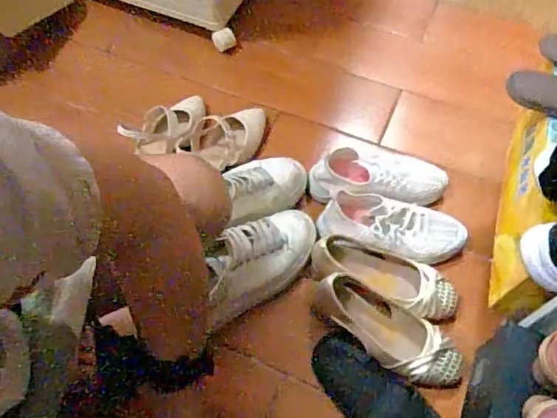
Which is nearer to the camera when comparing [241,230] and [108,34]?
[241,230]

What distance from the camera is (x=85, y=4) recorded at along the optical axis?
1136 millimetres

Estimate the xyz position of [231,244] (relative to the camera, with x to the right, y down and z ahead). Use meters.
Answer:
(-0.067, 0.051, 0.729)

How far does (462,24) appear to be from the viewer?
1.097 meters

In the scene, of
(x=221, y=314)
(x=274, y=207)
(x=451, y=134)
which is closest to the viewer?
(x=221, y=314)

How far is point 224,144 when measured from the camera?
0.911 meters

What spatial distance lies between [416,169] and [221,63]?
48.5cm

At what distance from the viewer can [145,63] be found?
1.133 metres

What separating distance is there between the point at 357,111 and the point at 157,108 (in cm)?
40.4

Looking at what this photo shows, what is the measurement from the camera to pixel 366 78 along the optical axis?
106.7cm

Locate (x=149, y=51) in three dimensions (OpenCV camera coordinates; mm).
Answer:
(-284, -347, 1126)

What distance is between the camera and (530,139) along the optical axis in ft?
2.471

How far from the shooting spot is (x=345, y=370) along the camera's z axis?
74.7 centimetres

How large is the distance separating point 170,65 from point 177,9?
0.393 feet

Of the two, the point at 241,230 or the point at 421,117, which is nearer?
the point at 241,230

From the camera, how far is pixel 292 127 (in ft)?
3.120

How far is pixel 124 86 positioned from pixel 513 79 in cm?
80.7

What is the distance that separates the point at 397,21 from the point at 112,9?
0.628m

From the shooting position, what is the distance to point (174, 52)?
111.6 centimetres

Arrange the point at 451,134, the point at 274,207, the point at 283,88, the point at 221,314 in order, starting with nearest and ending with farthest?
the point at 221,314 → the point at 274,207 → the point at 451,134 → the point at 283,88

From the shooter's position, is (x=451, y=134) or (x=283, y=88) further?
(x=283, y=88)

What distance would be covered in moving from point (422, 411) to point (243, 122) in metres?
0.550

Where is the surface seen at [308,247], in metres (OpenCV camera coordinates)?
(0.046, 0.059, 0.794)
